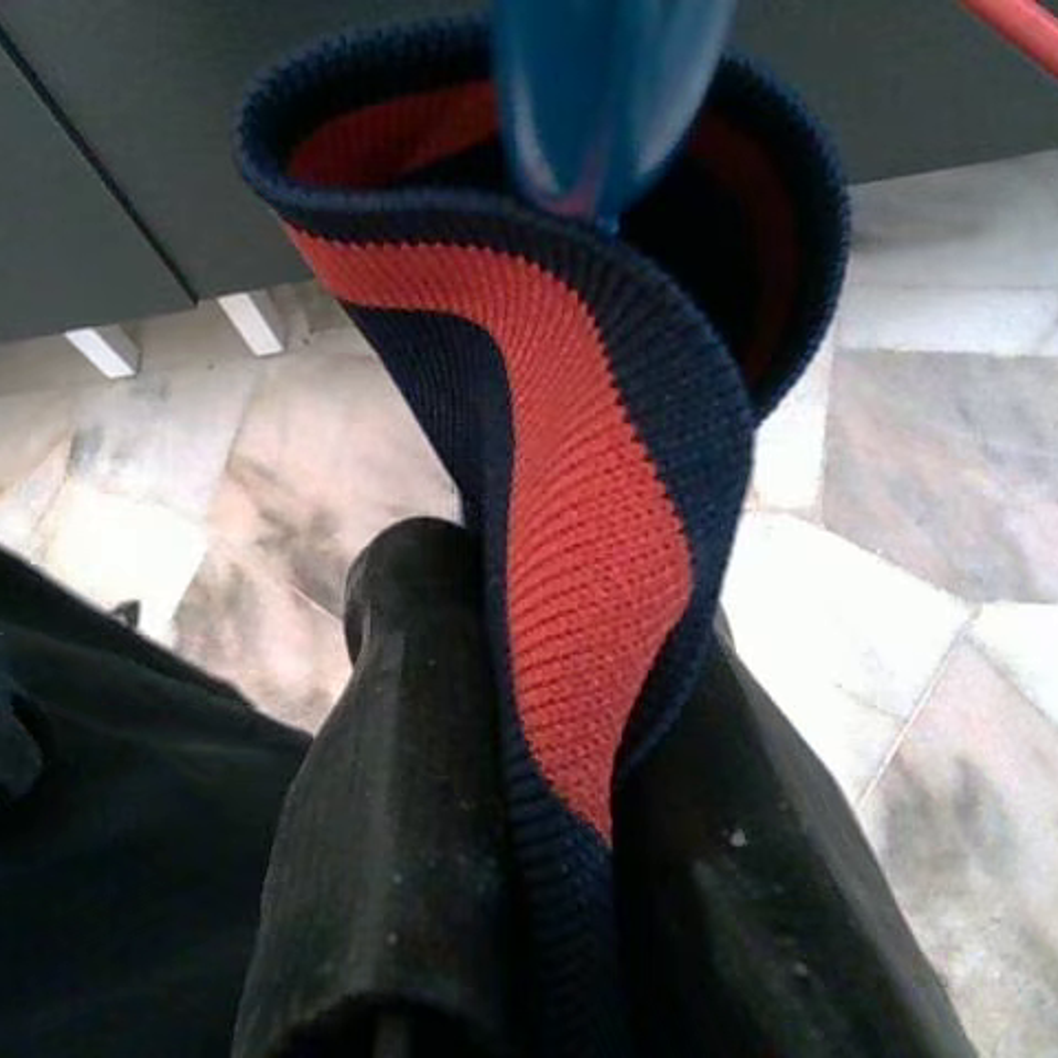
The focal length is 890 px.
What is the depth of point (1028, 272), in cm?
90.5
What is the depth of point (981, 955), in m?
0.684
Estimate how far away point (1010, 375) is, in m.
0.867
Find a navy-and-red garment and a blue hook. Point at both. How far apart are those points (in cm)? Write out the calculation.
Navy-and-red garment: pixel (622, 512), depth: about 5.5 cm
Blue hook: pixel (602, 78), depth: about 5.6 cm
Gap in the image plane: about 2.7 cm
Depth gap = 5.6 - 5.5 = 0.1 cm
Total distance = sqrt(gap in the image plane^2 + depth gap^2) = sqrt(2.7^2 + 0.1^2) = 2.7 cm
